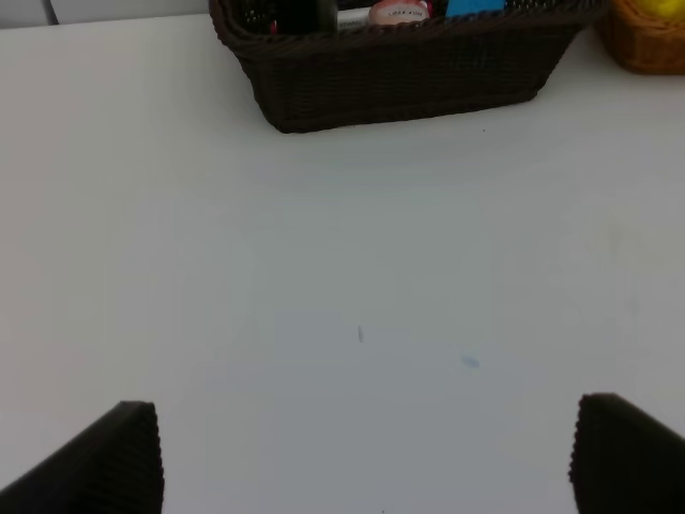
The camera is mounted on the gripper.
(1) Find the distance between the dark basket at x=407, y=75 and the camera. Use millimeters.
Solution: 485 millimeters
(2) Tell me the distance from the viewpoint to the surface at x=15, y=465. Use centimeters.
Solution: 35.3 centimeters
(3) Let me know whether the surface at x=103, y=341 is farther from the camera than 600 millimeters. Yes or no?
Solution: No
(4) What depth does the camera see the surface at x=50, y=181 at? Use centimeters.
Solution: 48.1 centimeters
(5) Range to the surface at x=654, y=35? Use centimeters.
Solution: 52.0 centimeters
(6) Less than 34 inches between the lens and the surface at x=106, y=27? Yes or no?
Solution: Yes
